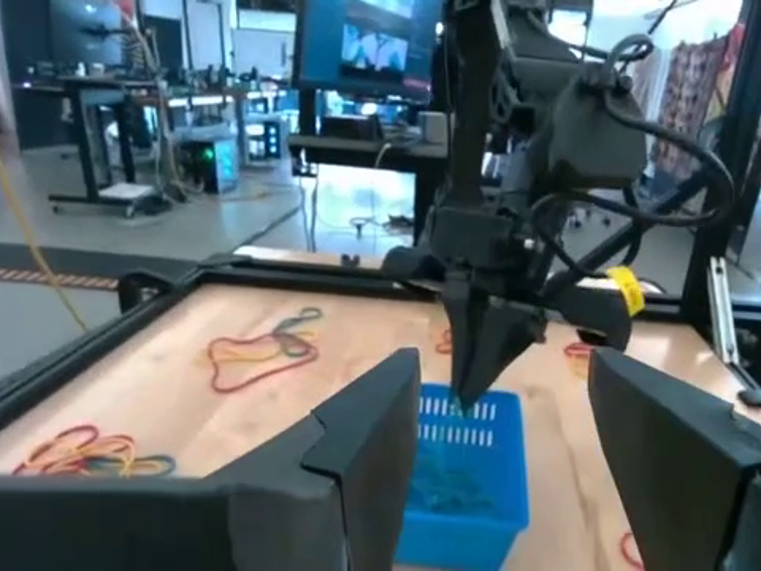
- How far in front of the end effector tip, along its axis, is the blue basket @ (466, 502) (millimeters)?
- 218mm
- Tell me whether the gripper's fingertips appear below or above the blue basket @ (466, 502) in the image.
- above
